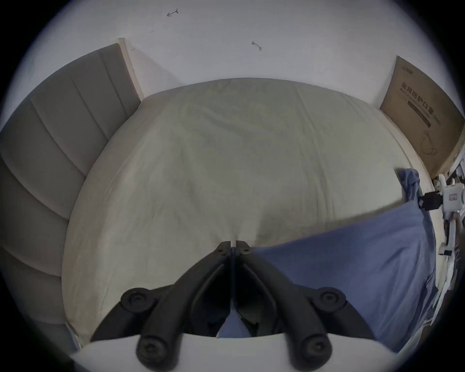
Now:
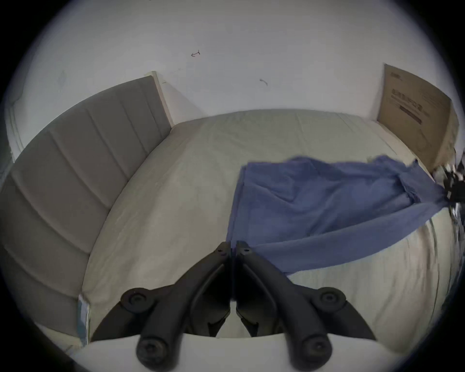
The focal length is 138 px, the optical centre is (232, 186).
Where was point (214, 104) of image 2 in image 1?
[192, 72]
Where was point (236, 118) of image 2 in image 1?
[219, 87]
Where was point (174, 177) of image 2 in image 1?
[129, 174]
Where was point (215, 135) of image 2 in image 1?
[190, 108]
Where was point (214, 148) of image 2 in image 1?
[186, 127]
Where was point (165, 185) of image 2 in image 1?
[117, 188]
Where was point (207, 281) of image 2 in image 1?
on the gripper
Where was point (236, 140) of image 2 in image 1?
[217, 114]
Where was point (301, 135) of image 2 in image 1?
[307, 113]
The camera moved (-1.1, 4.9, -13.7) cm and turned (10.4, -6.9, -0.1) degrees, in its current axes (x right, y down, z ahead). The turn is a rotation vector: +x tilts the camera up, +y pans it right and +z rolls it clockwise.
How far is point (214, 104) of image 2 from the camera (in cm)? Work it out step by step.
Match in image 1: (192, 72)
Lens distortion: too large to triangulate
Estimated depth ≈ 70.7 cm
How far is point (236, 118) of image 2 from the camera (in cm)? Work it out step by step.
Match in image 1: (219, 87)
Lens distortion: too large to triangulate
Estimated depth ≈ 67.5 cm
